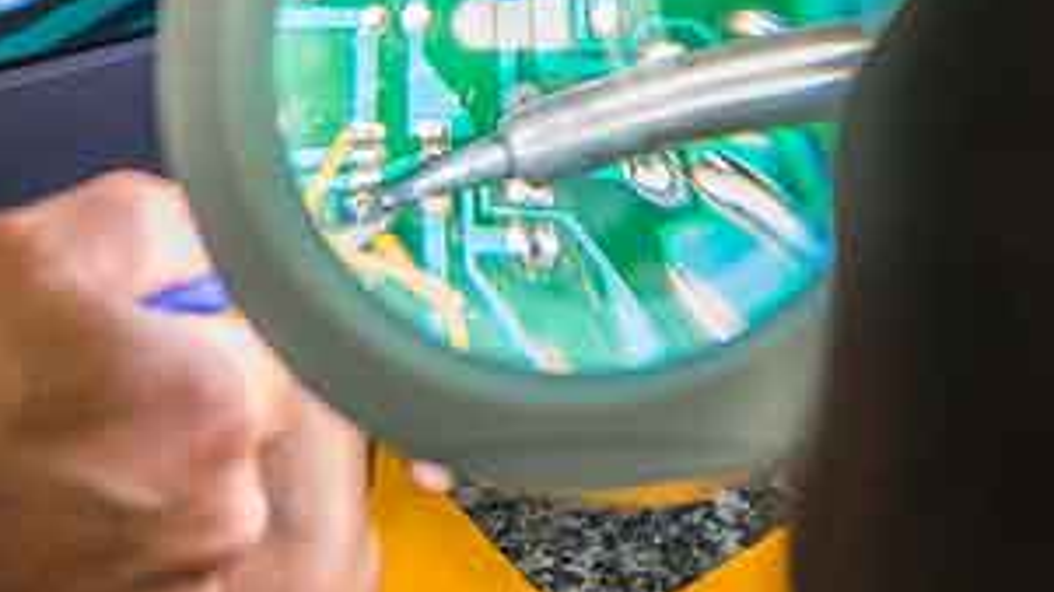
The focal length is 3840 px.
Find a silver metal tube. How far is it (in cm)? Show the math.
Location: (660, 110)
Edges: (383, 194), (870, 50)
Size in pixels = √((870 - 383)² + (194 - 50)²) = 508 px
Physical size ≈ 5.1 cm
Distance from the camera = focal length · physical size / size in pixels = 3840 · 5.1 / 508 = 38.6 cm
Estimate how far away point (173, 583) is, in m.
0.44
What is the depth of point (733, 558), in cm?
55.6
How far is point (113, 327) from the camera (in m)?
0.43
